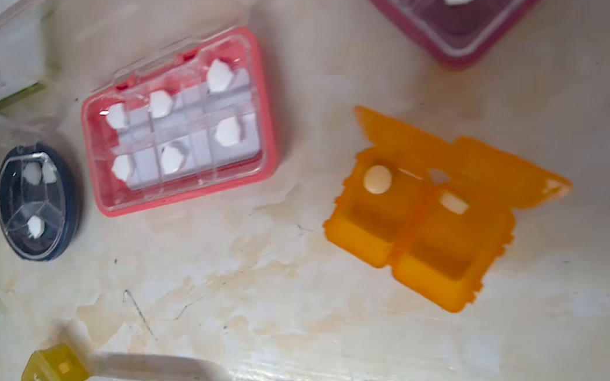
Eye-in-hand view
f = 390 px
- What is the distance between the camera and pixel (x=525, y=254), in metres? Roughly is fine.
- Approximately 0.17 metres.
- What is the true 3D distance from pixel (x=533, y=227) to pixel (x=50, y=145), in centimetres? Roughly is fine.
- Approximately 28 centimetres.
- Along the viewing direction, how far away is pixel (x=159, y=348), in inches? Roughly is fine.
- Approximately 9 inches.
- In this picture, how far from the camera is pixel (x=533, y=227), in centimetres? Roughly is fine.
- Approximately 17 centimetres.
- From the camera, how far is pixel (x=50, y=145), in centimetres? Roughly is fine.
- Approximately 25 centimetres.
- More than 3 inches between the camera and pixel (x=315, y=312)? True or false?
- True.
